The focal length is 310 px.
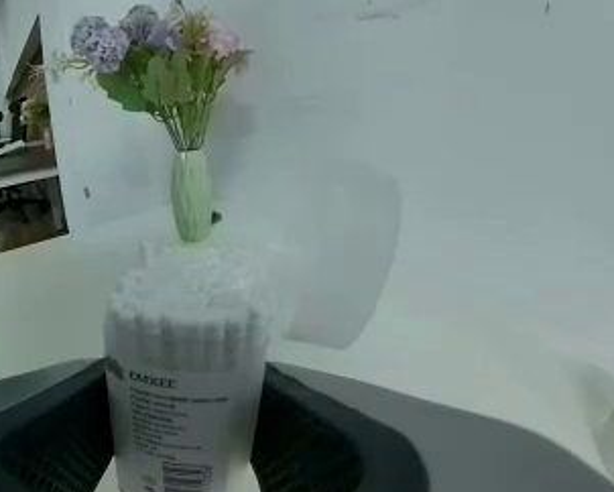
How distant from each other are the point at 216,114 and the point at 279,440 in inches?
21.12

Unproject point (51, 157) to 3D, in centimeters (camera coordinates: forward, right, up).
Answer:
(110.8, -121.3, 44.0)

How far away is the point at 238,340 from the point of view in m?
0.07

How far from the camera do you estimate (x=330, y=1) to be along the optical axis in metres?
0.33

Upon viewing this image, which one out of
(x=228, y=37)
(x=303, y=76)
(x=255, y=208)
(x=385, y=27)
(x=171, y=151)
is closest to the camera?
(x=228, y=37)

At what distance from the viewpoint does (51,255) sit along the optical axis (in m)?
0.32

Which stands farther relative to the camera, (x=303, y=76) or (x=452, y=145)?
(x=303, y=76)

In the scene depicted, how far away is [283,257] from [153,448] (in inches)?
12.90

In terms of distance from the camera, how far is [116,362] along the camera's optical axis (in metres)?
0.07

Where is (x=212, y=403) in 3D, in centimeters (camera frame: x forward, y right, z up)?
(7.0, -2.1, -3.9)

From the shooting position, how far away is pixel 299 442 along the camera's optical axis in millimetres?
74

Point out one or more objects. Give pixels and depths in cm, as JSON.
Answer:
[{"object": "translucent round lid", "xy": [348, 253], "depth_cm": 42.0}, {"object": "cotton swab container", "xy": [181, 395], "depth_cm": 6.6}]

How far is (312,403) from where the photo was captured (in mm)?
74

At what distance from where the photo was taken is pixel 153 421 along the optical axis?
67 mm

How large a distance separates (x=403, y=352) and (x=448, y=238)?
14.3 centimetres

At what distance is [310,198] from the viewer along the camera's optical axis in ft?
1.46

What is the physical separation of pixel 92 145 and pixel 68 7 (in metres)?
0.34

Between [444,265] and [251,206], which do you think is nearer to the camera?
[444,265]
